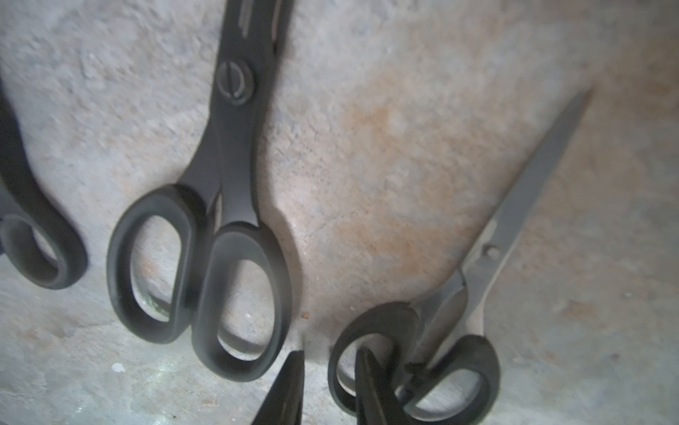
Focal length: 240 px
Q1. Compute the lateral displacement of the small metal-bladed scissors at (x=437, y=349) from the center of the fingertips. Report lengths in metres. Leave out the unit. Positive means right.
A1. 0.037

